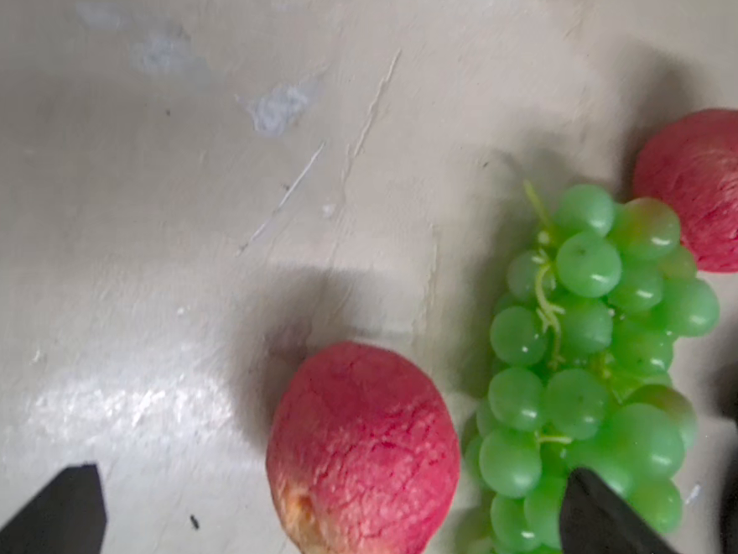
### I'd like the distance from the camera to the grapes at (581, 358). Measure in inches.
7.6 in.

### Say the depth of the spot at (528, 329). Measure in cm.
19.4 cm.

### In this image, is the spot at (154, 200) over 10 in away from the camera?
No.

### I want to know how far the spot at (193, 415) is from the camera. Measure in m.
0.177 m.

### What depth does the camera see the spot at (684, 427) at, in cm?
17.6 cm.

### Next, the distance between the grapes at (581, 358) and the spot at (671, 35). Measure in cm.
13.6 cm.

